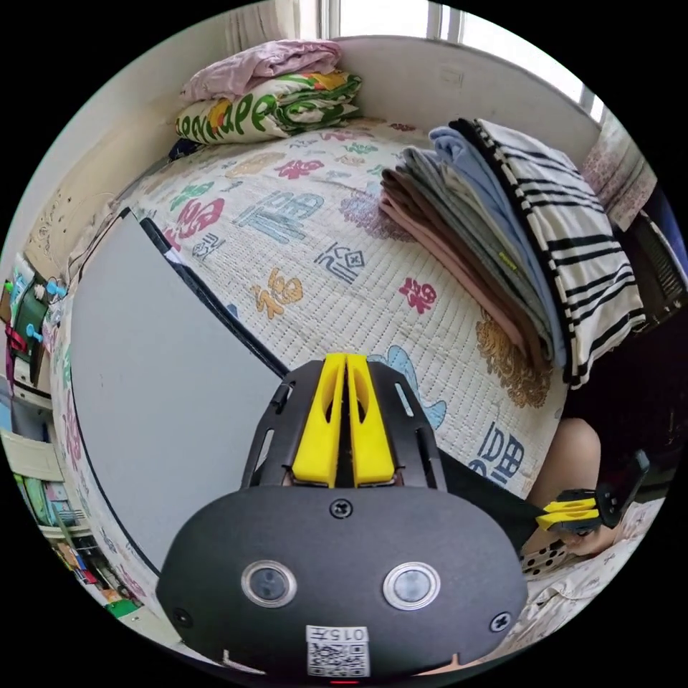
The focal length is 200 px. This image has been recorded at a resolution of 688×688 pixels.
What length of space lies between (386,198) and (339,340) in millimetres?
386

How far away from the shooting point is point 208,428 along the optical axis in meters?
0.276

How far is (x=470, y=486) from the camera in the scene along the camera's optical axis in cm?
26.5

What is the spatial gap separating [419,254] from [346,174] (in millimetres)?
431

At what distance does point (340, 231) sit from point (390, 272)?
165mm

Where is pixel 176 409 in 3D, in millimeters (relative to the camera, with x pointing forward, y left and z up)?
(281, 308, -106)

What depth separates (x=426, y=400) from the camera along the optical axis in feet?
1.031

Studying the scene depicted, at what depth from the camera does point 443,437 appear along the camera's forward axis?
296 mm

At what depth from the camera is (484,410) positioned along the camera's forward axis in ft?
1.009

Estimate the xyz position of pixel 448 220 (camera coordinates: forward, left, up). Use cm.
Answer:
(33.6, -21.6, 27.3)

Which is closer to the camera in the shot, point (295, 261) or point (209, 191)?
point (295, 261)

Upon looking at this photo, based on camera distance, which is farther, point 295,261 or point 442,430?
point 295,261

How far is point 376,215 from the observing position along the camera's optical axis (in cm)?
43.9

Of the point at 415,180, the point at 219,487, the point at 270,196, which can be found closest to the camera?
the point at 219,487

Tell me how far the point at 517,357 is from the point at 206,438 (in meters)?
0.618

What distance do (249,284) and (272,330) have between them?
124 mm

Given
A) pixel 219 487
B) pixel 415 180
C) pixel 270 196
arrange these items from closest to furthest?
pixel 219 487 → pixel 415 180 → pixel 270 196

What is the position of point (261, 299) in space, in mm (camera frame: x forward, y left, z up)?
(362, 162, 99)

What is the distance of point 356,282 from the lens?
1.234 feet

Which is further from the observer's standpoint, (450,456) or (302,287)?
(302,287)

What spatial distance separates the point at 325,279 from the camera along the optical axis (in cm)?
37.8

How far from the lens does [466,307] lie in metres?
0.364

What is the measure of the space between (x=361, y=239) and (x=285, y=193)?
0.322 m
